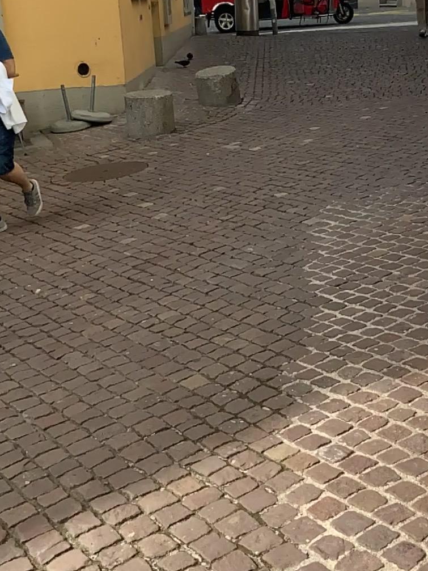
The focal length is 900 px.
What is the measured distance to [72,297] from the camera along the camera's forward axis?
486 cm

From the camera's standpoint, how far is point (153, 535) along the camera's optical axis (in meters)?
2.57

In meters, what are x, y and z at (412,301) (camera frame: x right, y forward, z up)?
(0.90, 4.04, -0.07)

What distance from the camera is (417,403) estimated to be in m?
3.07

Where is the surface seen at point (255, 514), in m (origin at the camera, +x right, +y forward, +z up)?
(0.12, 2.60, -0.66)

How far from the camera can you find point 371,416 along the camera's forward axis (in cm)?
304

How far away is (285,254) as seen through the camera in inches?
194

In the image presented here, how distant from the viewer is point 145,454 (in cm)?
306

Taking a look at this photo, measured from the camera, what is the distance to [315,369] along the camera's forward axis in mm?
3485

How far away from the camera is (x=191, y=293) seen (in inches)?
181

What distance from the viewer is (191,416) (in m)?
3.27
